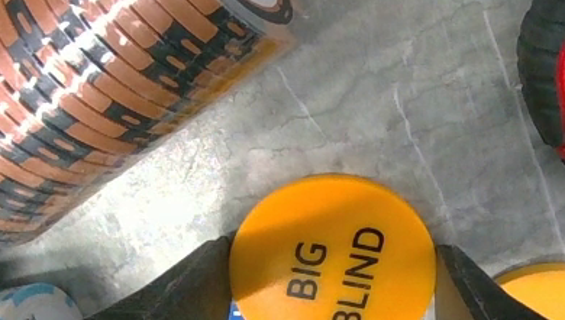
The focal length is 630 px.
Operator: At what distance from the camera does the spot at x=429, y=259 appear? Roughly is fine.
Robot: 143mm.
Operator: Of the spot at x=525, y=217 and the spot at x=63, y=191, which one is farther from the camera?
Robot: The spot at x=525, y=217.
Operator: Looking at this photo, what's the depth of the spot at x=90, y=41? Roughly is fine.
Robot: 93mm.
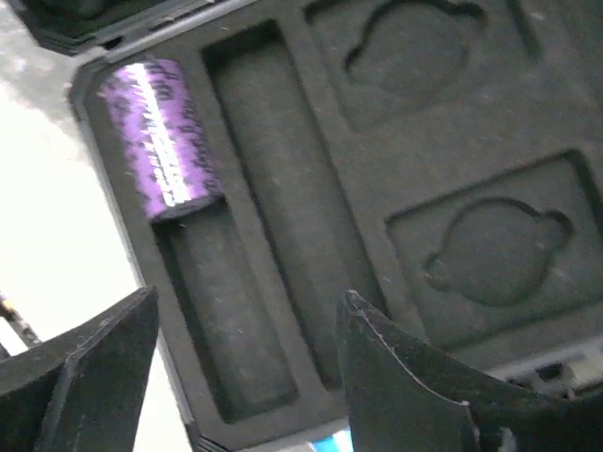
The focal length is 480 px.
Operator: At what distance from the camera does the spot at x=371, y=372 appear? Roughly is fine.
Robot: 104mm.
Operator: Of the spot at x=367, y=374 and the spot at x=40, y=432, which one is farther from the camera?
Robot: The spot at x=367, y=374.
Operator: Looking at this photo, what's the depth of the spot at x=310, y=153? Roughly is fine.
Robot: 244mm.
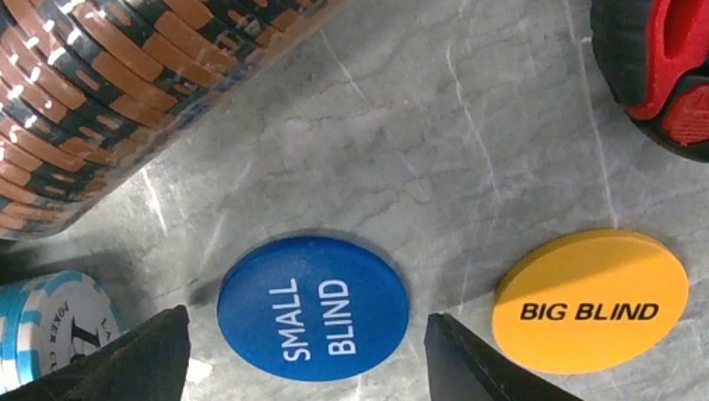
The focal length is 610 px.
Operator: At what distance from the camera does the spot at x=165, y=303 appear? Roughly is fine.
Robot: 154mm.
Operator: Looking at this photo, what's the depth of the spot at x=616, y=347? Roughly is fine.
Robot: 161mm.
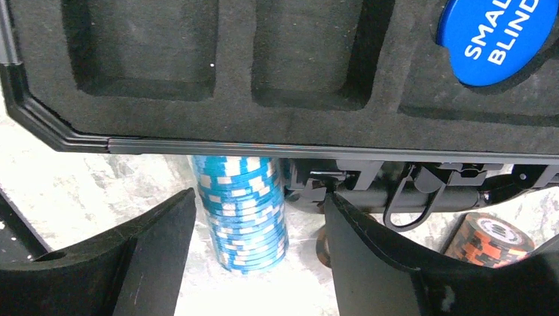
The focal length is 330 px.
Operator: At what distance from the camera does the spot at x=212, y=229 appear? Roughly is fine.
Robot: 149mm.
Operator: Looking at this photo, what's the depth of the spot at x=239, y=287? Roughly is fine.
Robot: 216mm.
